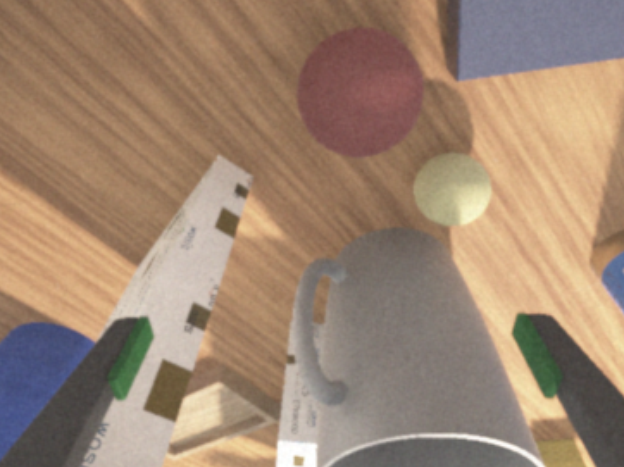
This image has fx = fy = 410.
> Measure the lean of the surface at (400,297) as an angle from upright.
3°
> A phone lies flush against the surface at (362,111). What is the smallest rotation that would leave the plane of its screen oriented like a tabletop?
7°
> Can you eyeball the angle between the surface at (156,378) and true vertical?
0°
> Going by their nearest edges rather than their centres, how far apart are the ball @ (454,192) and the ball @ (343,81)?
29 millimetres
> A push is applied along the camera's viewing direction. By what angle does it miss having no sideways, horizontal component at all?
39°
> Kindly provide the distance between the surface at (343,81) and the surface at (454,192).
84 millimetres
